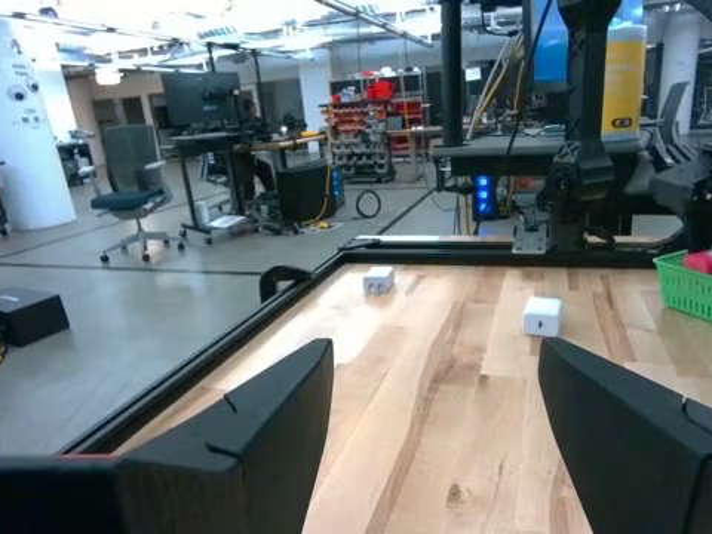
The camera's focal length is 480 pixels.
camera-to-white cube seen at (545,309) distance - 521 mm.
